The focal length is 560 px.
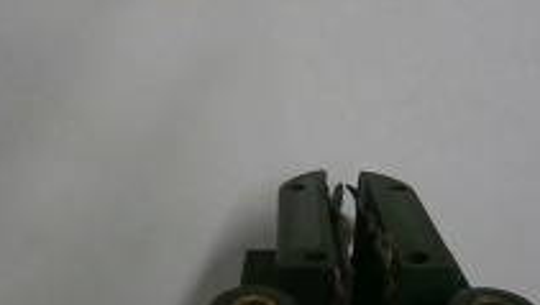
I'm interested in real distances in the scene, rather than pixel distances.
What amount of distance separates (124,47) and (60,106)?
21 millimetres

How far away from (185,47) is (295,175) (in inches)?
1.60

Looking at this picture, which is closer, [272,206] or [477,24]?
[272,206]

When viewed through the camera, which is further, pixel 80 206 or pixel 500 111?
pixel 500 111

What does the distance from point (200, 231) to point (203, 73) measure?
39 mm

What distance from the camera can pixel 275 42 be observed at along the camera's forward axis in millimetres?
139

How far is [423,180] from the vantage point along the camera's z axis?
127 millimetres

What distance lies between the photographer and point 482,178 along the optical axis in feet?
0.426

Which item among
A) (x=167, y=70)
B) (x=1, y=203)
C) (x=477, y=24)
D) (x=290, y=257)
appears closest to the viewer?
(x=290, y=257)

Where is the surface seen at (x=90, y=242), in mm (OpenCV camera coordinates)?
(-35, 18, 109)

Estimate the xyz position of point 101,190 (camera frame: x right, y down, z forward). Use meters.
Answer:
(-0.034, 0.008, 0.114)

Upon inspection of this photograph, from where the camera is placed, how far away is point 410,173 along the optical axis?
12.7 centimetres

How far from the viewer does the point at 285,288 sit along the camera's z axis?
2.95 inches

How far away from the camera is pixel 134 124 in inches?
4.82

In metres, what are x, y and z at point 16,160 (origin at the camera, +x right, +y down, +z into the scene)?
(-0.051, 0.002, 0.114)

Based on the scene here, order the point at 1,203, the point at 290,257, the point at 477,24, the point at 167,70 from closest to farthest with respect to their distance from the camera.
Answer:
1. the point at 290,257
2. the point at 1,203
3. the point at 167,70
4. the point at 477,24

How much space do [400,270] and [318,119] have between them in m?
0.062

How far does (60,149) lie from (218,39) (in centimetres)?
4.5

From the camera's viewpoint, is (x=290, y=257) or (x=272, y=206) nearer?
(x=290, y=257)

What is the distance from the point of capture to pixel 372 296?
0.082 metres

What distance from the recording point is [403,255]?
0.249 ft

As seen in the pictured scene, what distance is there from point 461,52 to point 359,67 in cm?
3.0

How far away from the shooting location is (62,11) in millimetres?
133
